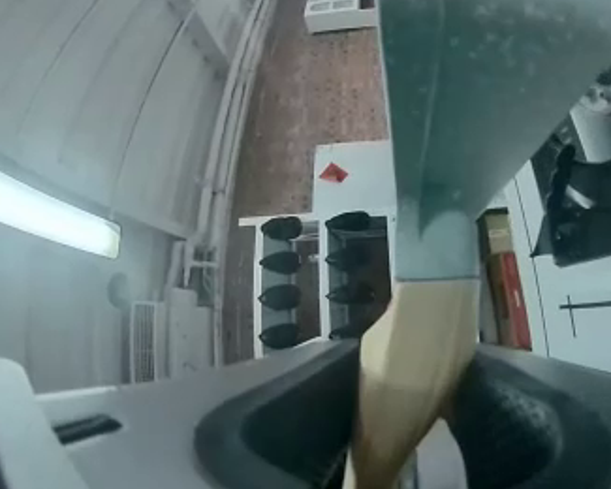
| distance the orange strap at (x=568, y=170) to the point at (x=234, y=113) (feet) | orange strap not found |
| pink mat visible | no |
| the point at (x=243, y=179) farther than the point at (x=185, y=305) by (feet) | 2.1 |
| handle pixel | (x=401, y=386) |
